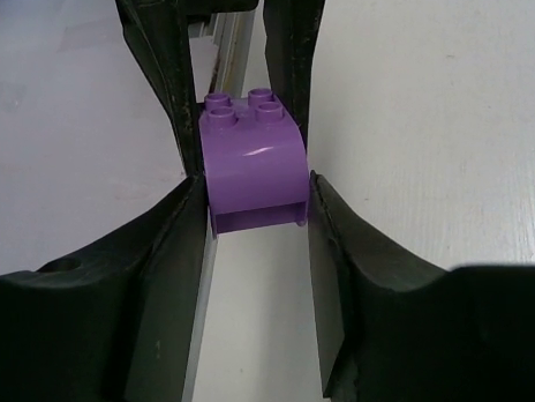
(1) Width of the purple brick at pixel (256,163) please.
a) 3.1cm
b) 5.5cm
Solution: a
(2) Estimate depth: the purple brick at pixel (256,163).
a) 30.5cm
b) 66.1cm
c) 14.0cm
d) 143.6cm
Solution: c
